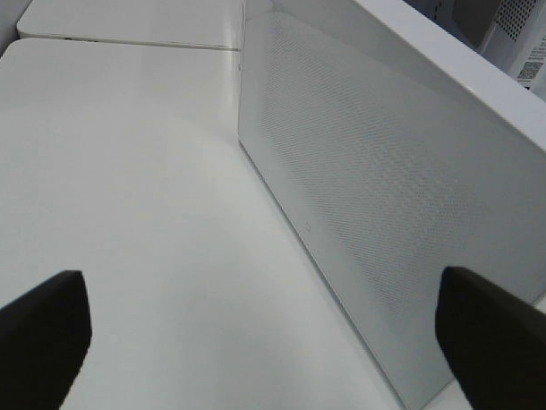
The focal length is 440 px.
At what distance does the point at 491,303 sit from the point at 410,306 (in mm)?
213

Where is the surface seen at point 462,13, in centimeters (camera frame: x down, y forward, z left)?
(-25.7, 59.2, -25.4)

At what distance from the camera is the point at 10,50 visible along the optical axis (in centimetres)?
62.9

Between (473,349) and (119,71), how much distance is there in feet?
2.020

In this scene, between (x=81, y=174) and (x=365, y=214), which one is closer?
(x=365, y=214)

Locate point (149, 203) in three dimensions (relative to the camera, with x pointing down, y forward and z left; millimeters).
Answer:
(-2, 466, 131)

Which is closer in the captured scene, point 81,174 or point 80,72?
point 81,174

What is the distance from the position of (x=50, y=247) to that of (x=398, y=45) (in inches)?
14.03

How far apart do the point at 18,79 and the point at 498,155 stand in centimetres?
60.4

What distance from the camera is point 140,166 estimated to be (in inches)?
19.67

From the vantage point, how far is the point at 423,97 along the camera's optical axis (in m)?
0.232

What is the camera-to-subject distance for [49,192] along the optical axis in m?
0.464

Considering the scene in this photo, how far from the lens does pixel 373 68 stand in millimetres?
263

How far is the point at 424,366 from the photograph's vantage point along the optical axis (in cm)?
31.0

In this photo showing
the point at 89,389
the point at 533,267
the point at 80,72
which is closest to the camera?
the point at 533,267

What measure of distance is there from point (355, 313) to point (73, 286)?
0.310 m

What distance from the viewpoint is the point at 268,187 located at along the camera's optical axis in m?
0.495

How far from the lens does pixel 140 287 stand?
1.313 feet

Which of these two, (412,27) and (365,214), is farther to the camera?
(365,214)

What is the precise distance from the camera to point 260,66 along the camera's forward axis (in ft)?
1.361

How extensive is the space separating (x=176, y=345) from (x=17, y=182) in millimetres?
259

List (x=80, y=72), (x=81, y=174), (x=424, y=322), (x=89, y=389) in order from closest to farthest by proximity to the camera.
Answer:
(x=424, y=322) < (x=89, y=389) < (x=81, y=174) < (x=80, y=72)

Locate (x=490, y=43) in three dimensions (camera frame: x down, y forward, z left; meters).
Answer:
(-0.185, 0.506, -0.248)
